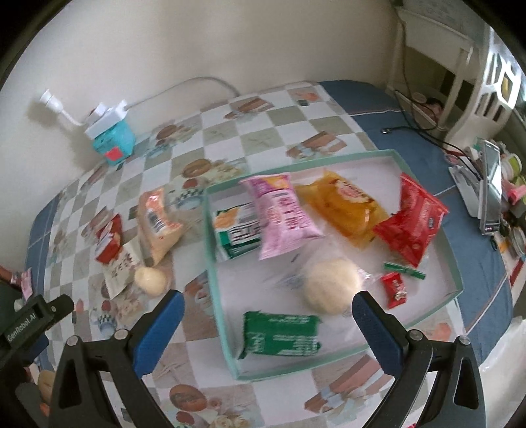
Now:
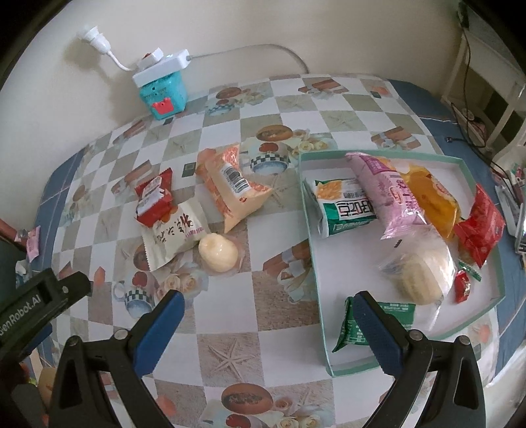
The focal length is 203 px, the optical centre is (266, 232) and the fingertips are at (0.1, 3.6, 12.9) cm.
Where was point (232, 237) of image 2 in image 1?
[162, 267]
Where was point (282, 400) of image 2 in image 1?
[214, 400]
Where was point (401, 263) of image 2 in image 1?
[299, 277]
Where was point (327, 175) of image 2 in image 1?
[230, 203]
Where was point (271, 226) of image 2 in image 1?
[190, 254]
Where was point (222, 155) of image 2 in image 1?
[146, 201]
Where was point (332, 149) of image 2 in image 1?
[244, 174]
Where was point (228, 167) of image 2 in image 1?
[150, 212]
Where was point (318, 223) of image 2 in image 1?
[216, 250]
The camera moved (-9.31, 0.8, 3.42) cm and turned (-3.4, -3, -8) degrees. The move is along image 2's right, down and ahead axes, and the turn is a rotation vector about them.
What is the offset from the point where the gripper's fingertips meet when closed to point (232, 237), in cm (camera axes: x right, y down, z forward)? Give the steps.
Same point in image 1: (162, 267)
Lens distortion: too large to triangulate
Depth: about 21.8 cm
Right of the camera = (x - centre x) * depth / focal length = (232 - 266) * 21.8 / 203 = -3.7 cm
Down from the camera = (y - centre y) * depth / focal length = (237 - 232) * 21.8 / 203 = 0.5 cm
From the fingertips = (right, down, depth) - fingertips = (-3.7, 0.5, 21.8) - (0.1, 3.6, 12.9) = (-3.8, -3.1, 8.9) cm
If I closed now, would that point be between the fingertips? no
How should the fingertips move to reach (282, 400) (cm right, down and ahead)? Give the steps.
Same point in image 1: (214, 400)
Lens distortion: too large to triangulate
Depth: about 14.7 cm
Right of the camera: about 1.6 cm
Down from the camera: about 16.5 cm
From the fingertips = (right, down, depth) - fingertips = (1.6, 16.5, 14.7) - (0.1, 3.6, 12.9) = (1.5, 12.9, 1.8) cm
If I closed now, would that point be between the fingertips? no
